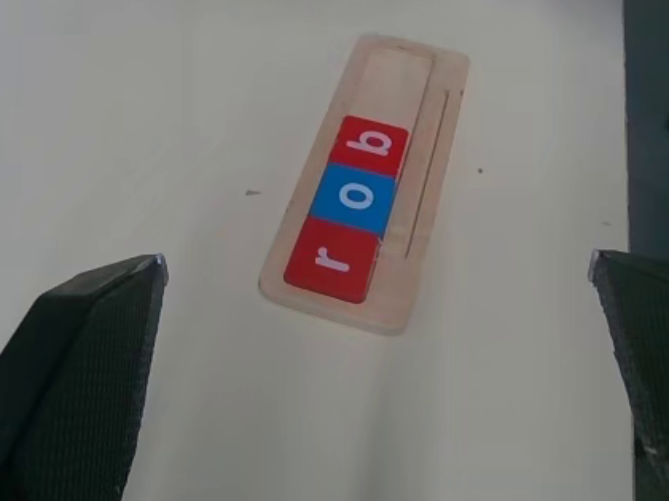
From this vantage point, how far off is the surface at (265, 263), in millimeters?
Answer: The surface at (265, 263) sits about 264 mm away.
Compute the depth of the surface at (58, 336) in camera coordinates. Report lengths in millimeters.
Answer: Looks like 70 mm.
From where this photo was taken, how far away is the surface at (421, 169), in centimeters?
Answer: Approximately 29.8 cm.
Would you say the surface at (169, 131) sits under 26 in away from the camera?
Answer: yes
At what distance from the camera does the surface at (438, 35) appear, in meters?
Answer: The camera is 0.361 m from the surface at (438, 35).
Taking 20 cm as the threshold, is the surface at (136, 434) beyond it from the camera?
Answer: no
